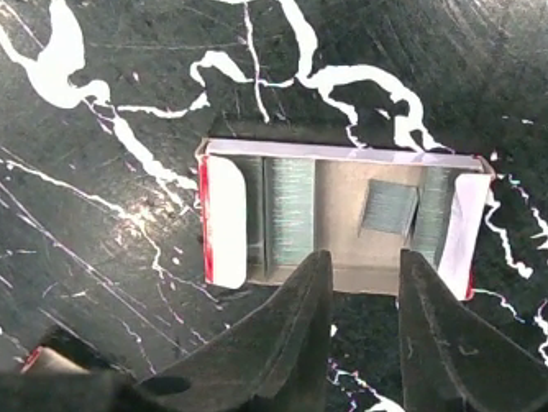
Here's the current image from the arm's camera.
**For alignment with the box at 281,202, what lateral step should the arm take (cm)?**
Left: 2.2 cm

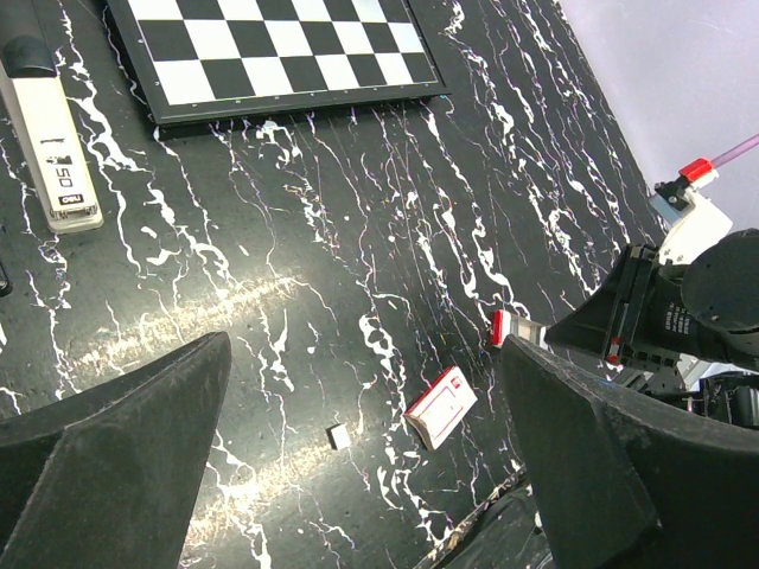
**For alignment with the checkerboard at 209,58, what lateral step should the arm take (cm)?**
Left: 12.9 cm

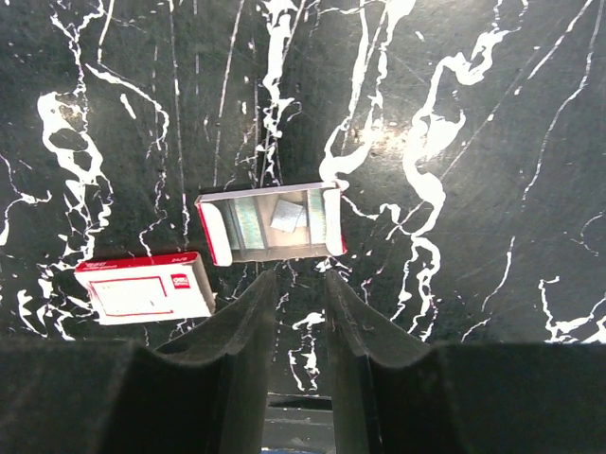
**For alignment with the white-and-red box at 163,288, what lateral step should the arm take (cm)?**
Left: 7.6 cm

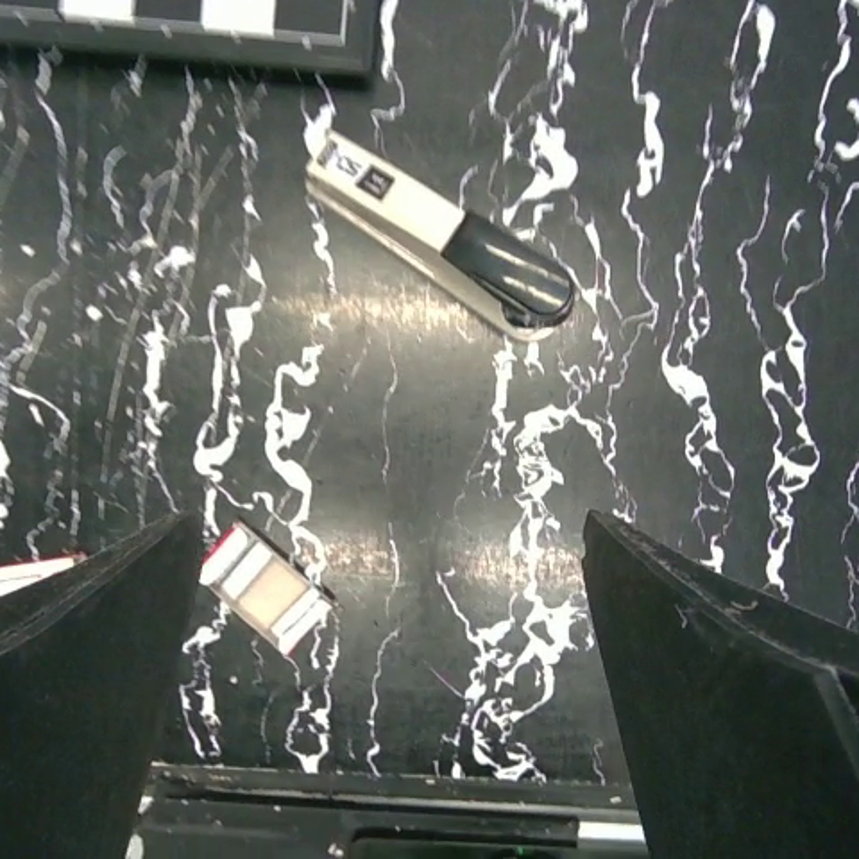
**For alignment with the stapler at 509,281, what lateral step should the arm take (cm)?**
Right: 5.3 cm

